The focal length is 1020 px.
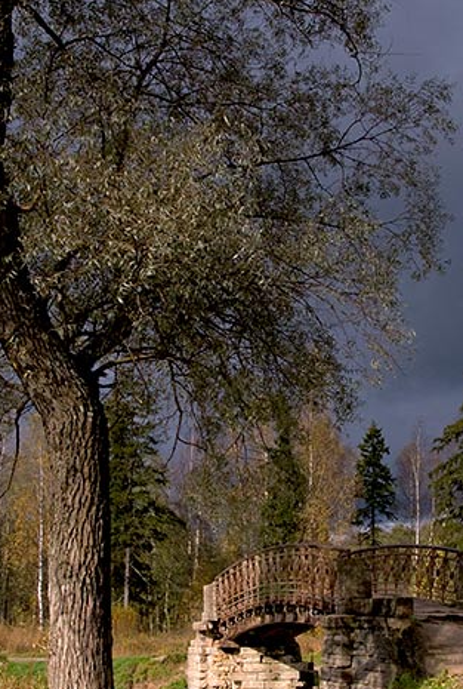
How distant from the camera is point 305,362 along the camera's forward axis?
10.6 meters

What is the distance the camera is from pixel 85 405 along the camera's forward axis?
29.7ft

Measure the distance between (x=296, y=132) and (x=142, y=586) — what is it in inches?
1147

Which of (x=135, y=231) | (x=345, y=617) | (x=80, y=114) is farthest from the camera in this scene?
(x=345, y=617)

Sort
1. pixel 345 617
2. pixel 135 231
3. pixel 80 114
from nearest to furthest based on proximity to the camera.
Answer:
pixel 135 231
pixel 80 114
pixel 345 617

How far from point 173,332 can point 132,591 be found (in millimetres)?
29080

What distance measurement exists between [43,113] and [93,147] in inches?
23.4

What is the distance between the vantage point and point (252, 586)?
2245 cm

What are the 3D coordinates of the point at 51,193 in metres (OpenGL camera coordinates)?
(-1.47, 1.23, -8.48)

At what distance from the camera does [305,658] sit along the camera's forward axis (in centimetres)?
2902

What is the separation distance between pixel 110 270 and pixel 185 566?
26421 millimetres

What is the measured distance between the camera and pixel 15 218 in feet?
30.0

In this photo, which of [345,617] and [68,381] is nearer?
[68,381]

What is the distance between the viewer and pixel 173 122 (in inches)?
392

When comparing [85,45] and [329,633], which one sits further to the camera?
[329,633]

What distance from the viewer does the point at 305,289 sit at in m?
9.96

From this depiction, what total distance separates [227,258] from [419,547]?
1011 cm

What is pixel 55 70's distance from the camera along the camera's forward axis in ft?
33.0

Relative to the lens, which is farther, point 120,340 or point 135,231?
point 120,340

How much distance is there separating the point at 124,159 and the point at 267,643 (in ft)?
58.5

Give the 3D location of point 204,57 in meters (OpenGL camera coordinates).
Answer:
(-0.28, 3.02, -10.91)

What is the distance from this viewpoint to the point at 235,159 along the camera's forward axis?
9.13m

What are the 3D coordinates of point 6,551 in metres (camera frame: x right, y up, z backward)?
(-8.68, -8.01, -39.65)
